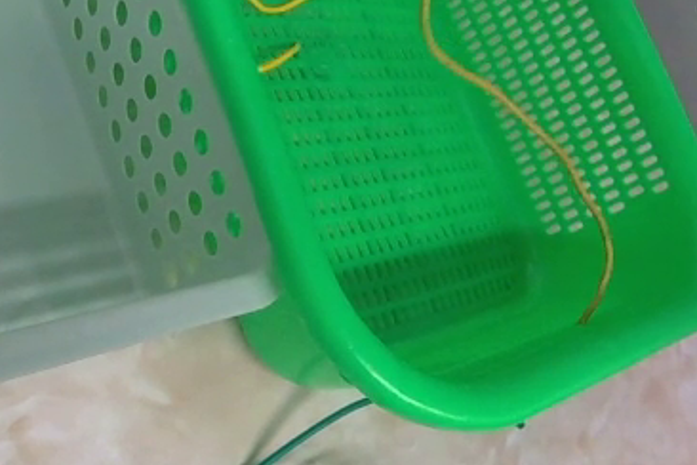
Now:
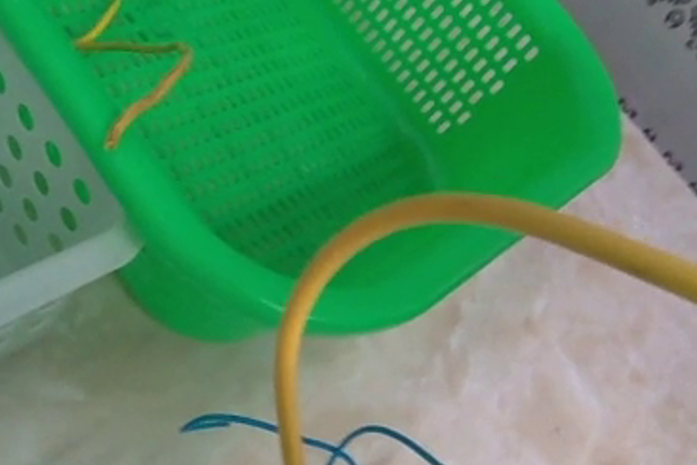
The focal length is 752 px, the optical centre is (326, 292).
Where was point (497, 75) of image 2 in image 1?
[621, 197]
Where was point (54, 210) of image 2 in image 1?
[199, 230]
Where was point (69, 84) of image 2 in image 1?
[257, 131]
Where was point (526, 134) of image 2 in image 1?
[634, 261]
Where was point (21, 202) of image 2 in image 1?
[168, 213]
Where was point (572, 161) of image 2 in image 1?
[677, 306]
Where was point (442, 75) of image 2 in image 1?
[566, 180]
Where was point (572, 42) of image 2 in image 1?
out of view
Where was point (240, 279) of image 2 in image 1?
[363, 352]
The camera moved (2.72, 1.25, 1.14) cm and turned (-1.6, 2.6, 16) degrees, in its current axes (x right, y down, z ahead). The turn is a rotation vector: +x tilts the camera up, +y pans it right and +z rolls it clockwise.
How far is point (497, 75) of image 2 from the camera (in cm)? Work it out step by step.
Match in image 1: (621, 197)
Lens distortion: small
With the camera's turn undone = (621, 197) rotated by (1.6, -2.6, -16) degrees = (544, 105)
Shift in x = 544 - 497 = 47 px
Pixels from centre = 544 - 326 = 218 px
Depth = (focal length * move right - pixels from centre * move ahead) / shift = (752 * 2.72 - 218 * 1.14) / 47 = (2045.44 - 248.52) / 47 = 1796.92 / 47 = 38.2 cm
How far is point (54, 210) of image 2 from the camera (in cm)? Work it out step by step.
Match in image 1: (199, 230)
Lens distortion: small
With the camera's turn undone = (199, 230) rotated by (1.6, -2.6, -16) degrees = (148, 251)
Shift in x = 148 - 54 = 94 px
Pixels from centre = 148 - 326 = -178 px
Depth = (focal length * move right - pixels from centre * move ahead) / shift = (752 * 2.72 - (-178) * 1.14) / 94 = (2045.44 - (-202.92)) / 94 = 2248.36 / 94 = 23.9 cm
